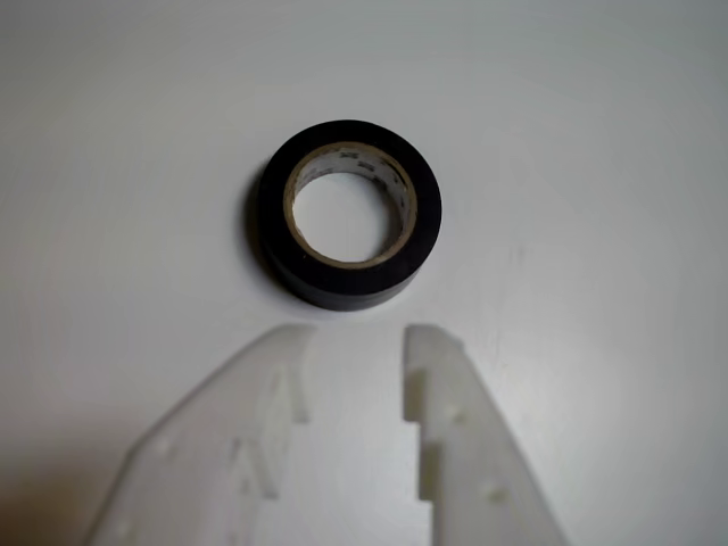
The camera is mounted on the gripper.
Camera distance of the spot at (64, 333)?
10.8 cm

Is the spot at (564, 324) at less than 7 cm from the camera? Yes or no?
No

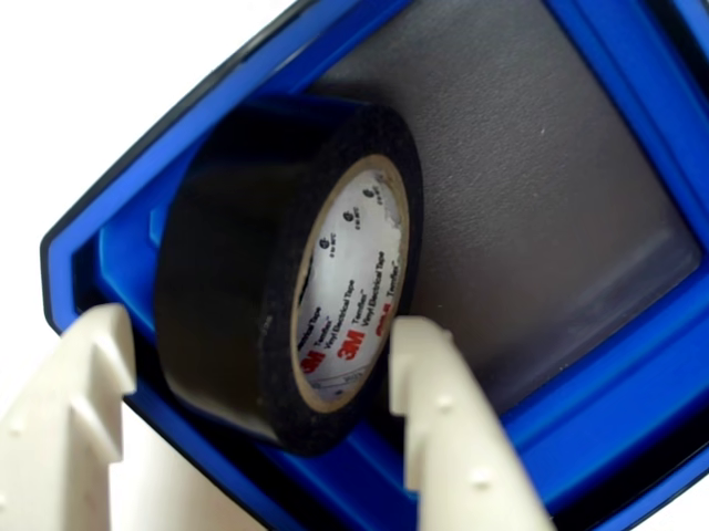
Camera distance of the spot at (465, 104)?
13.6 cm

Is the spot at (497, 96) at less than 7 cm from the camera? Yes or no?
No

